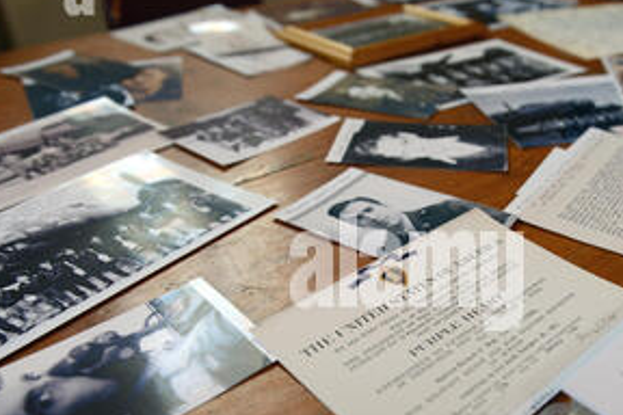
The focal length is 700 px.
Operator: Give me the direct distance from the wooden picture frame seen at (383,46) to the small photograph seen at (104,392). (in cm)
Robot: 50.2 cm
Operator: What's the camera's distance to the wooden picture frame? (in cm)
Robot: 72.4 cm
